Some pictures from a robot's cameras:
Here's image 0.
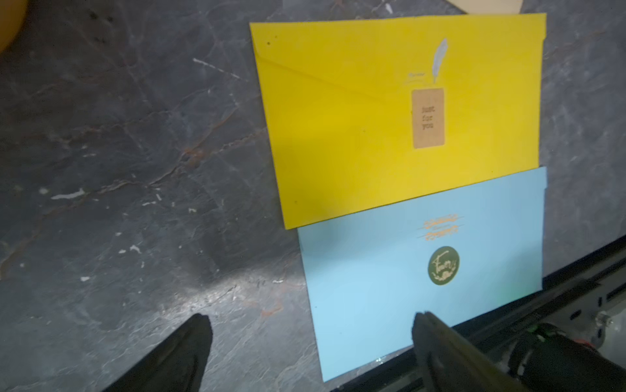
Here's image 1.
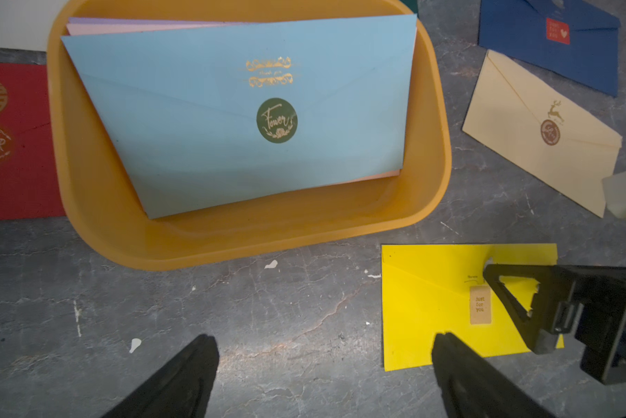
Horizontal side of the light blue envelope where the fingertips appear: right
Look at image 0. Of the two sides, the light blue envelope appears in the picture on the right.
